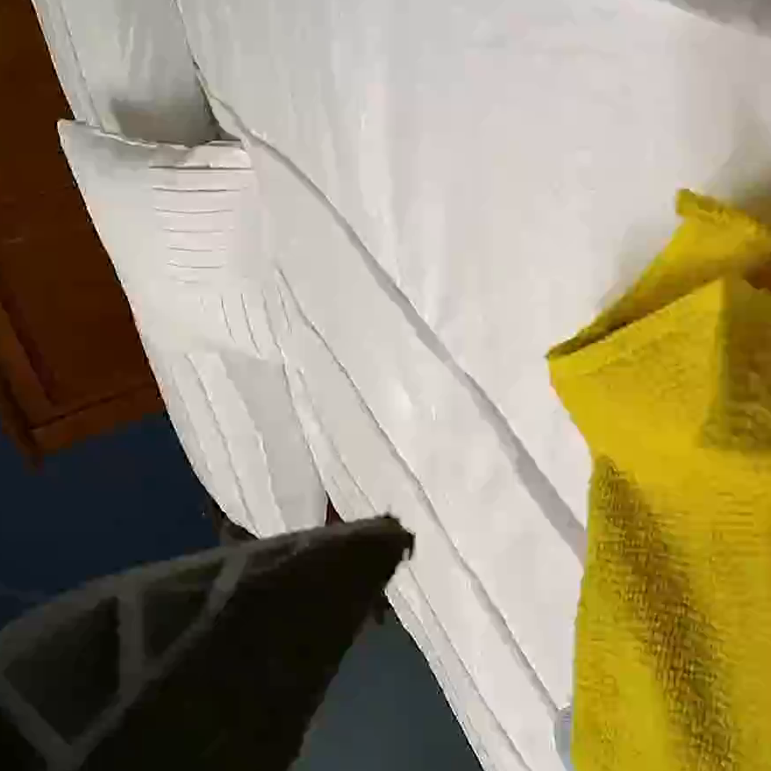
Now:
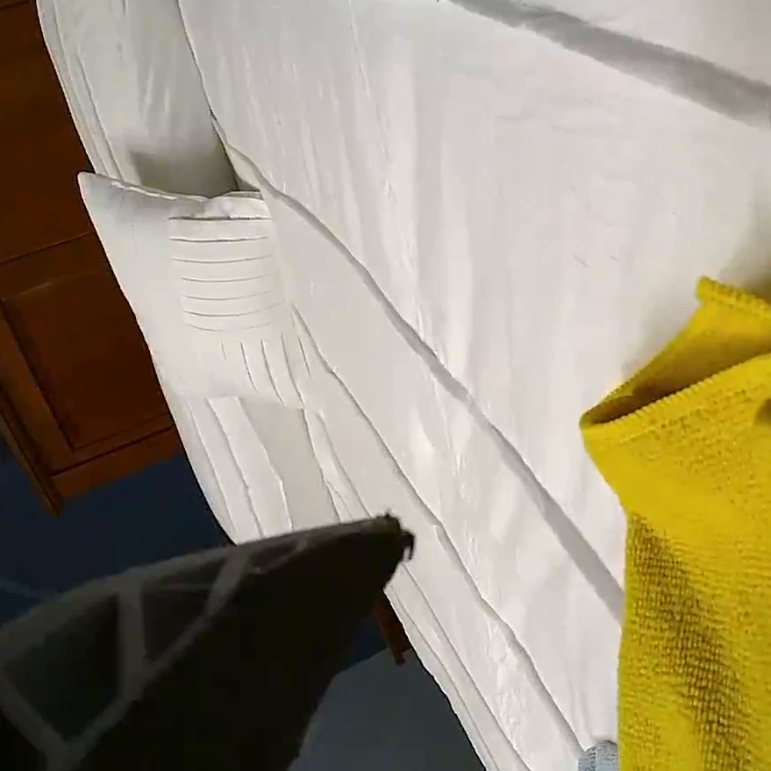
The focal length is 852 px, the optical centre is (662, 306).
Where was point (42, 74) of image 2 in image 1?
[26, 23]
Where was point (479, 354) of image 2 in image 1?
[454, 301]
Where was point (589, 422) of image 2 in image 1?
[557, 354]
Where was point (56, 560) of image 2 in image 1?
[36, 516]
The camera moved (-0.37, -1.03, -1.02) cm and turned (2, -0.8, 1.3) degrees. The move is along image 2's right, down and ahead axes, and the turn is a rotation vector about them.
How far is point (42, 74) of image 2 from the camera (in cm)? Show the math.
In image 1: (26, 23)
Lens distortion: too large to triangulate
Estimated depth ~ 151.4 cm
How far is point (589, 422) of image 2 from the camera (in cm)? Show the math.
In image 1: (557, 354)
Lens distortion: small
Without the rotation = (557, 354) rotated by (-2, 0.8, -1.3) degrees = (570, 386)
Disparity in y = 386 - 422 = -36 px
Pixels from centre = 386 - 306 = 80 px
Depth = (focal length * move down - pixels from centre * move ahead) / disparity = (852 * (-1.03) - 80 * (-1.02)) / (-36) = (-877.56 - (-81.6)) / (-36) = -795.96 / (-36) = 22.1 cm
